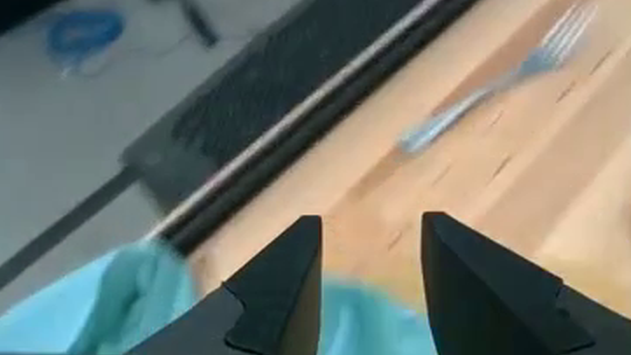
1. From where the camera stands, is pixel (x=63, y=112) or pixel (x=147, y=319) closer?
Pixel (x=147, y=319) is nearer.
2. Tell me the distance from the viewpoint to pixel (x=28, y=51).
Around 206.7 centimeters.
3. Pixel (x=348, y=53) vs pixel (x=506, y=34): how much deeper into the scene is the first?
Pixel (x=348, y=53) is 35.4 centimeters farther back.
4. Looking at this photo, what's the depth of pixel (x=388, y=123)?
It's about 45.3 centimeters away.
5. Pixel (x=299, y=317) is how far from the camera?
The depth is 7.2 centimeters.
